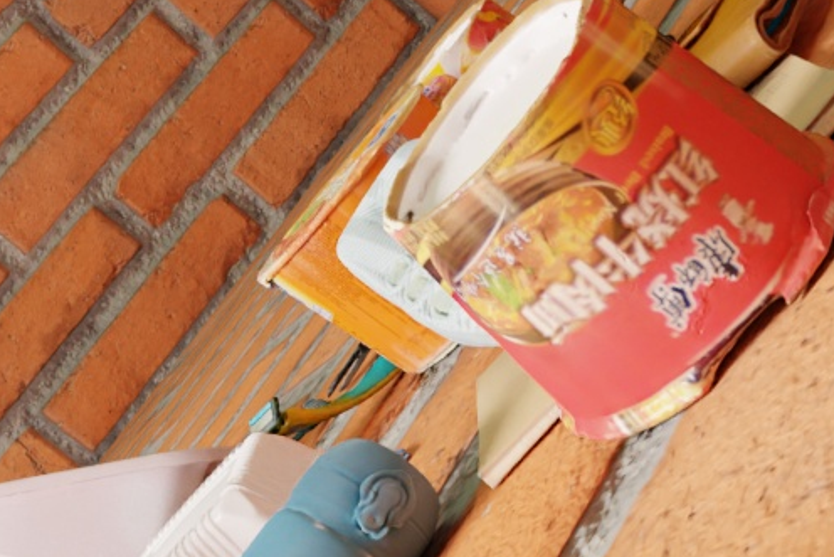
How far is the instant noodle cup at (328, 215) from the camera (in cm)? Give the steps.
Endpoints: (275, 245), (446, 353)
Real size ≈ 12.1 cm
Size in pixels = √((446 - 275)² + (353 - 245)²) = 202 px
Focal length ≈ 1540 px
Distance = focal length × real size / size in pixels = 1540 × 12.1 / 202 = 92.2 cm
